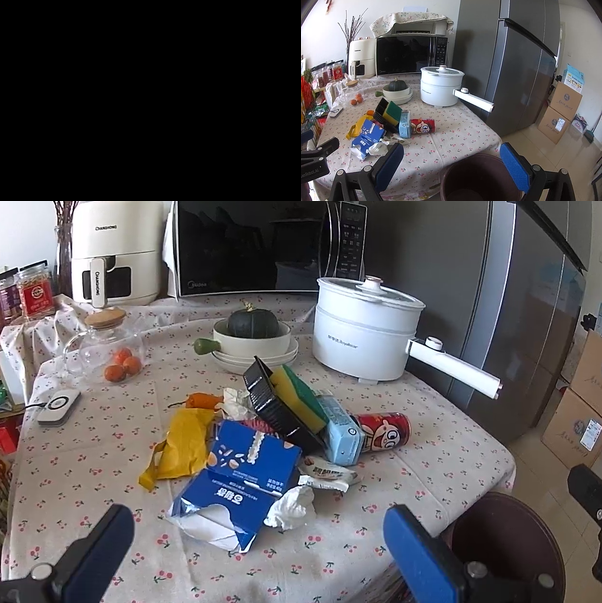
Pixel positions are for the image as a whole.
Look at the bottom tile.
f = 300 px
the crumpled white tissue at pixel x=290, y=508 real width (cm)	4
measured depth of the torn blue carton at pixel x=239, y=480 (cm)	31
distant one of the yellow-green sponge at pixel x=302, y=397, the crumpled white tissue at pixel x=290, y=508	yellow-green sponge
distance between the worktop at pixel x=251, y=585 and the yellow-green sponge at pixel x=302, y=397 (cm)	22
